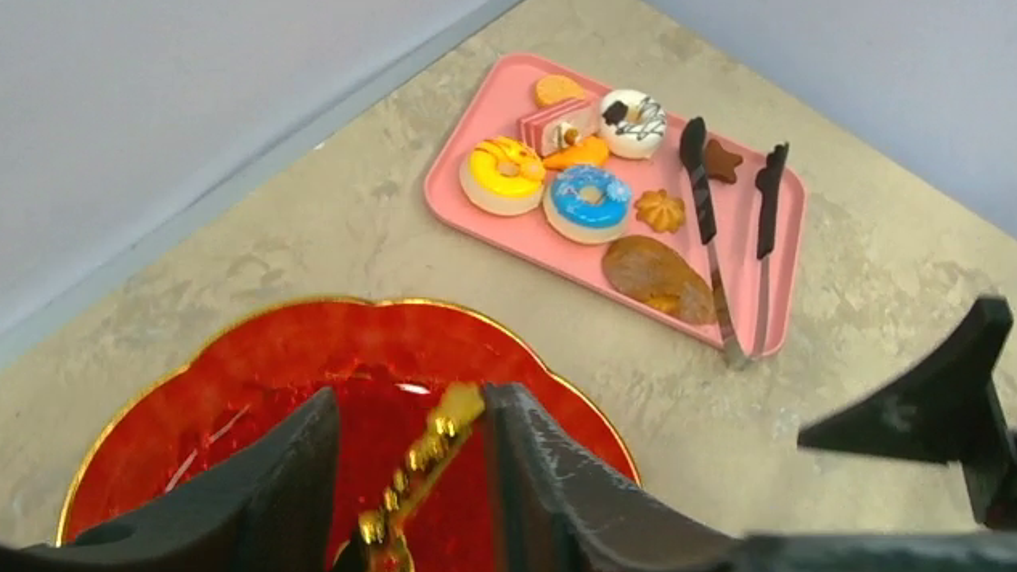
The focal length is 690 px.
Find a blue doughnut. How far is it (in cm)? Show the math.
Position in the image: (601, 214)
Edges: (552, 182), (627, 211)
Size in the image = √((627 - 552)² + (211 - 182)²) = 80 px
True size ≈ 6.3 cm
Depth = focal length · true size / size in the image = 690 · 6.3 / 80 = 54.3 cm
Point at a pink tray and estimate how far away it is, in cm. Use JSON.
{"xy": [526, 236], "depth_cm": 54.9}
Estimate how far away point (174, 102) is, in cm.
46.1
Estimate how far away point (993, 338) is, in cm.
31.0
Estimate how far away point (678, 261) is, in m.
0.54
